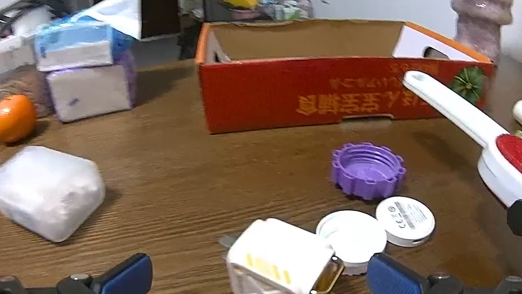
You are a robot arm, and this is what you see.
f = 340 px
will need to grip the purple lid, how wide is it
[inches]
~2.1 inches
